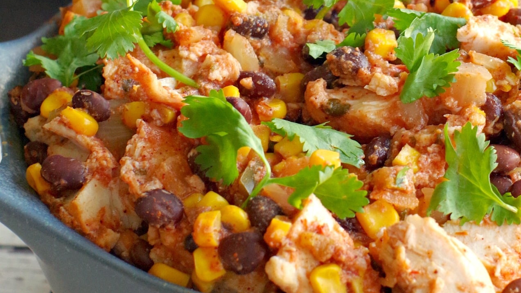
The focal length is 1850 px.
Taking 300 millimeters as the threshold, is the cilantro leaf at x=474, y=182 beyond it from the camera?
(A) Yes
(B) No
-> A
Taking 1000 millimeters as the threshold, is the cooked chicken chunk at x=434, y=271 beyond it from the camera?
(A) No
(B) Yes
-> A
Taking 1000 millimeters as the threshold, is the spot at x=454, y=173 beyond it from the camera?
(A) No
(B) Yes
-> A
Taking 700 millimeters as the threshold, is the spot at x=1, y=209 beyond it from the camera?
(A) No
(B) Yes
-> A
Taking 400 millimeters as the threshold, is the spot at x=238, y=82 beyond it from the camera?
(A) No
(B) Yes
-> B
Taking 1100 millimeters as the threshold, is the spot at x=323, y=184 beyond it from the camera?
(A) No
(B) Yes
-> A
